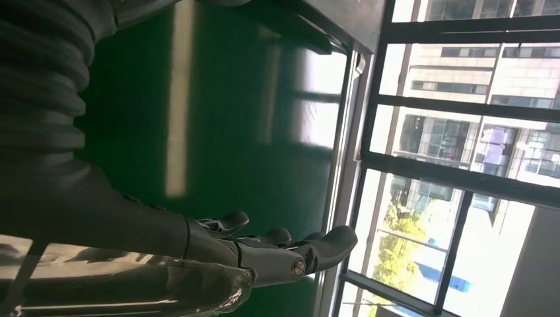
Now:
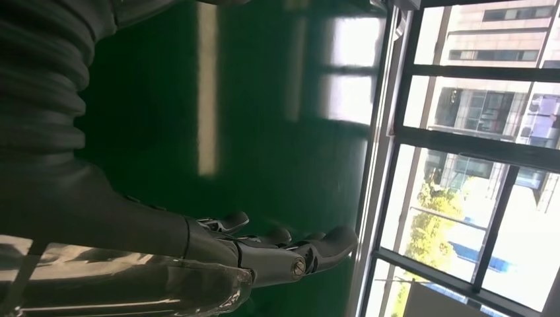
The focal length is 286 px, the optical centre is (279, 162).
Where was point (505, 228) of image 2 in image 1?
[464, 249]
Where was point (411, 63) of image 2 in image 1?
[376, 93]
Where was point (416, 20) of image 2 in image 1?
[380, 53]
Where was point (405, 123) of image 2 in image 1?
[371, 149]
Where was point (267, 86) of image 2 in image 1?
[239, 110]
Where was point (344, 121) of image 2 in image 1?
[313, 145]
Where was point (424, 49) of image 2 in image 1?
[390, 79]
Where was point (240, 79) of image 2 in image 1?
[213, 102]
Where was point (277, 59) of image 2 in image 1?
[250, 84]
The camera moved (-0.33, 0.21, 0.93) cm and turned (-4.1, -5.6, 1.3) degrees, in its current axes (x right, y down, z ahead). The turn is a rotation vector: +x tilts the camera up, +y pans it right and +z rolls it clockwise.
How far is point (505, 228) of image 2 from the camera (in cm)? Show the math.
In image 1: (464, 249)
Lens distortion: small
Corrected for the turn = (464, 249) rotated by (4.1, 5.6, -1.3) degrees = (504, 228)
Parallax in x = 504 - 505 = -1 px, too small to triangulate
Depth ≈ 218.5 cm
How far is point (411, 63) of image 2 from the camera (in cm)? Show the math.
In image 1: (376, 93)
Lens distortion: small
Corrected for the turn = (376, 93) rotated by (4.1, 5.6, -1.3) degrees = (409, 65)
Parallax in x = 409 - 411 = -2 px, too small to triangulate
Depth ≈ 247.9 cm
